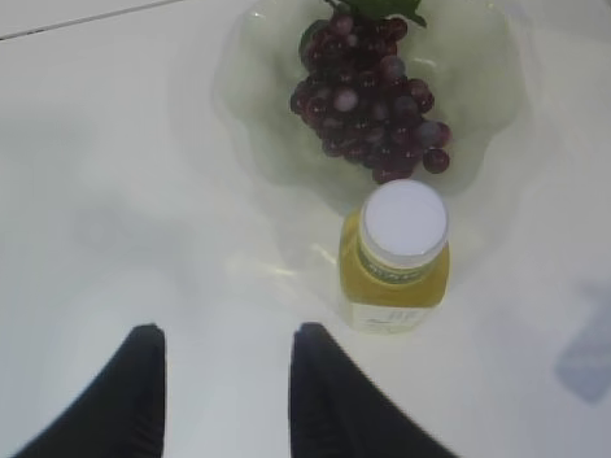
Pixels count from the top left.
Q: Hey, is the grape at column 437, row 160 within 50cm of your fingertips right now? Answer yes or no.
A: yes
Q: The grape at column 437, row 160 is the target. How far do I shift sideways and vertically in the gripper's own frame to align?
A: 15.8cm to the right, 6.8cm down
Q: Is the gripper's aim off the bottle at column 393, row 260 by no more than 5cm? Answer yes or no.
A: no
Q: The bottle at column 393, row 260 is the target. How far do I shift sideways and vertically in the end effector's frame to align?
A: 8.1cm to the right, 6.2cm down
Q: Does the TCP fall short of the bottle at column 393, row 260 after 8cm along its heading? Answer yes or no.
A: yes
